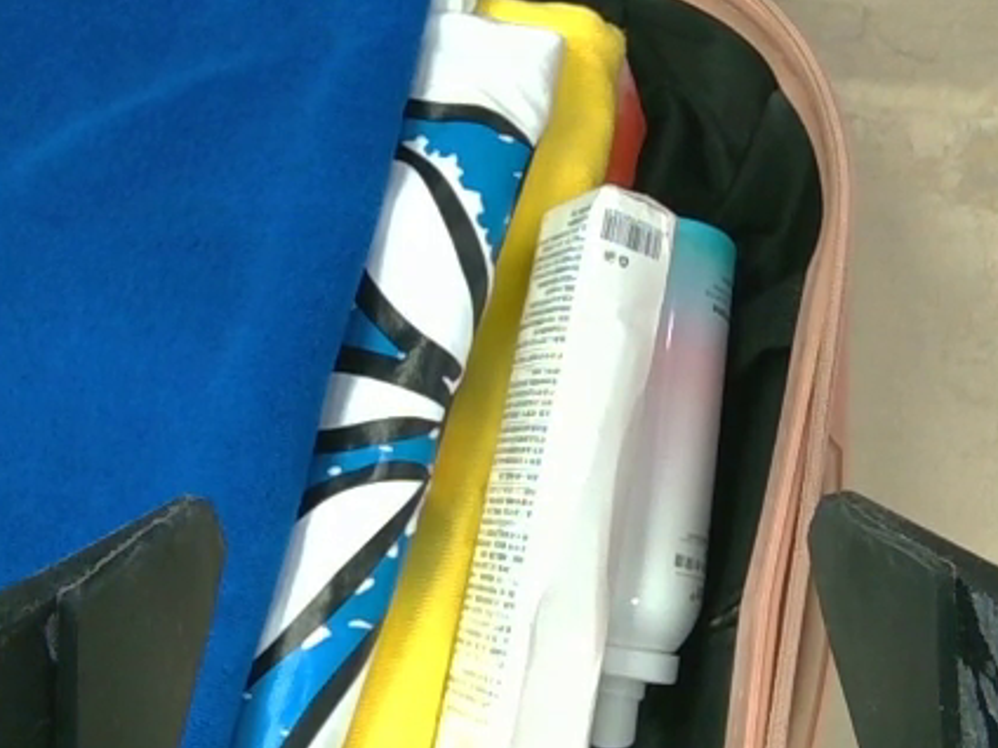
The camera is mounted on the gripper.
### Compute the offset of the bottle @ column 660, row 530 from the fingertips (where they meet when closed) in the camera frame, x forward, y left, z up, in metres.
[0.142, -0.039, -0.017]

